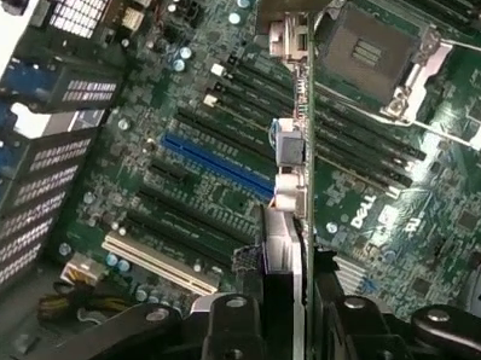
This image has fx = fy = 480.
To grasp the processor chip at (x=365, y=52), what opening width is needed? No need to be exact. 6 cm
